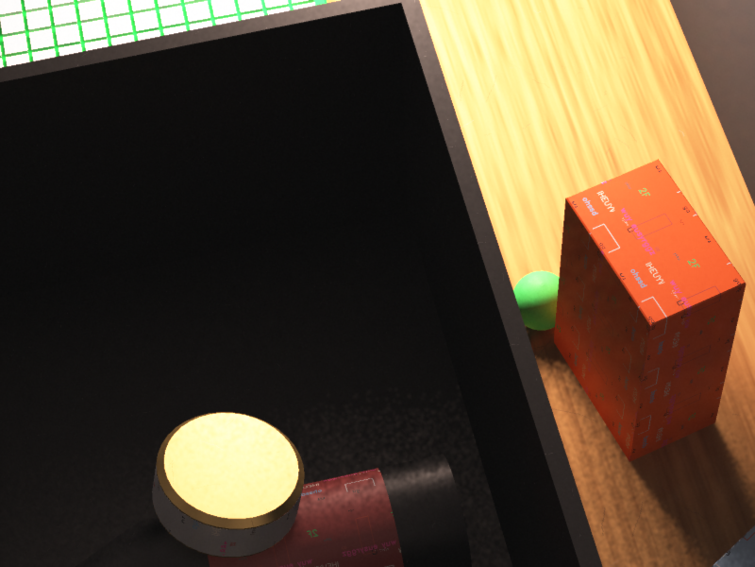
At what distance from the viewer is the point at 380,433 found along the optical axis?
132.0 centimetres

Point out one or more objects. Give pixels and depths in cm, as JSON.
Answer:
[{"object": "box", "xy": [645, 308], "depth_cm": 117.6}]

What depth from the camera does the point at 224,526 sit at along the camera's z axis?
3.782 ft

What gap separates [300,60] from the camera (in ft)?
4.113

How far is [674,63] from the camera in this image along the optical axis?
1481 mm

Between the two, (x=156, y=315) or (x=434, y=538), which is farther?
(x=156, y=315)

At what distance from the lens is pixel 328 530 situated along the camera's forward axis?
1201mm

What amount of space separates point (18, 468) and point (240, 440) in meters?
0.193

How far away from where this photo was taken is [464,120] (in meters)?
1.458

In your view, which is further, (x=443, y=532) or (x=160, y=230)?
(x=160, y=230)

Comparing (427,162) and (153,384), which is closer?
(427,162)

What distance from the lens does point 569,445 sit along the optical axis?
1.315 m

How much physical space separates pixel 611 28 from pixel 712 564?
1.401ft

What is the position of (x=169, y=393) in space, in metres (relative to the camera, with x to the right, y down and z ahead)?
(-0.135, 0.071, 1.340)

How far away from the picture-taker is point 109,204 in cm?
132.8

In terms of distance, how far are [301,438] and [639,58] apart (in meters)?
0.388

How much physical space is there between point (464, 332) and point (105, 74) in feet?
0.871

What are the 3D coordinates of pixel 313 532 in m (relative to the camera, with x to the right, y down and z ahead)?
(-0.037, 0.144, 1.200)
